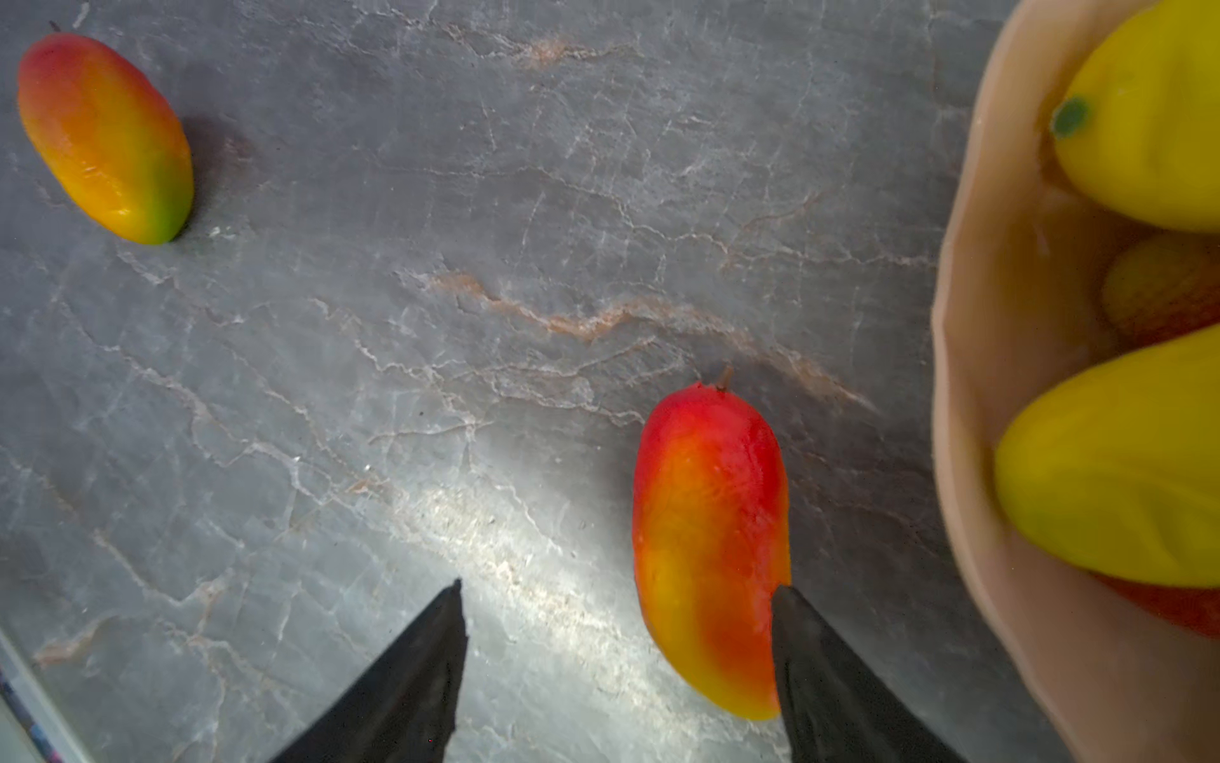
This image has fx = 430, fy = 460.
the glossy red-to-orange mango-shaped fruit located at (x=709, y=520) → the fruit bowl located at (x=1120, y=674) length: 9.9 cm
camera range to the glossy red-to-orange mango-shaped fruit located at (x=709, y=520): 11.0 cm
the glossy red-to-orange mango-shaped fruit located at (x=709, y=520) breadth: 4.1 cm
